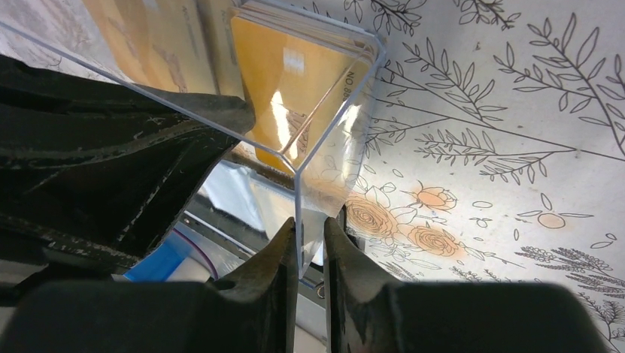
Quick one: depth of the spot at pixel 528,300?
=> The range from the camera to the spot at pixel 528,300 is 3.2cm.
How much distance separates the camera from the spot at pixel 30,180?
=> The picture puts the spot at pixel 30,180 at a depth of 8.1cm.
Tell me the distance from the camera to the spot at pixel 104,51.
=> From where the picture was taken, the spot at pixel 104,51 is about 21.9cm away.
